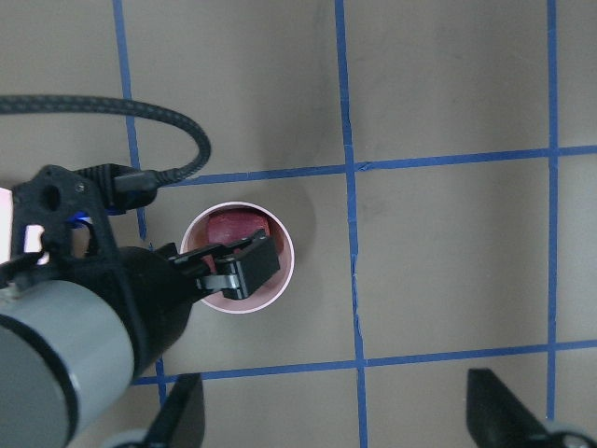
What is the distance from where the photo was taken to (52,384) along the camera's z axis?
0.560 feet

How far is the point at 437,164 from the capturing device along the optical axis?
0.49 metres

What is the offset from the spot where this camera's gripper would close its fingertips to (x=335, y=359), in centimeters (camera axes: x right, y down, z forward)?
(3.1, 10.5, 36.3)

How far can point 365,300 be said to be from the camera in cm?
51.4

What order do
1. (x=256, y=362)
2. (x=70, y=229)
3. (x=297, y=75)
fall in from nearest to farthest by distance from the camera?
(x=70, y=229) < (x=297, y=75) < (x=256, y=362)

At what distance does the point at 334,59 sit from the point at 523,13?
8.38 inches

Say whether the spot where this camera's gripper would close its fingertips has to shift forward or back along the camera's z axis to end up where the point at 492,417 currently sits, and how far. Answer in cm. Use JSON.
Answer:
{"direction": "back", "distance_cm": 3.4}

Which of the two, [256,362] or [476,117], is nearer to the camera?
[476,117]

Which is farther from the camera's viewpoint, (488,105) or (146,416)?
(146,416)

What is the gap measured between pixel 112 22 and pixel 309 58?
0.22 m

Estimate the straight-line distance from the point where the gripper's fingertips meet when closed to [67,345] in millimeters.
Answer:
114

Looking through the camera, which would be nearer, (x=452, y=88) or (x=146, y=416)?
(x=452, y=88)

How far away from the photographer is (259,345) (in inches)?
20.49

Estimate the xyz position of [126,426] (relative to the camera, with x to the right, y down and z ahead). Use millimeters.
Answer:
(-214, 247, 533)

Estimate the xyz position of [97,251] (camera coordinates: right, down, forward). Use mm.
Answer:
(-113, 14, 241)

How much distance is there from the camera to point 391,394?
53.1 centimetres

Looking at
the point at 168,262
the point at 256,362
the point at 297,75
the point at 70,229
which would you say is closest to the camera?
the point at 70,229

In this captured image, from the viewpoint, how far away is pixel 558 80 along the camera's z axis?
48.2 centimetres

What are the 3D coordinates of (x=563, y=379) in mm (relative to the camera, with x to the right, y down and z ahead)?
(325, 189, 531)

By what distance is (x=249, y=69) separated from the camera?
1.563 feet

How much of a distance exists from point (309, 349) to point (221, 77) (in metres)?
0.33

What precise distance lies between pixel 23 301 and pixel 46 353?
0.04m

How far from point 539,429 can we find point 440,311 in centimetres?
42.2

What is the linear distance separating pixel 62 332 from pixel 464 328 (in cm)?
45.5

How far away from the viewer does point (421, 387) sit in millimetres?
530

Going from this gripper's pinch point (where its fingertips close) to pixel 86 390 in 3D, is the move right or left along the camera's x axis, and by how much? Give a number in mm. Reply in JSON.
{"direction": "left", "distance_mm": 103}

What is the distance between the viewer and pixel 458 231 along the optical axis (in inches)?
19.81
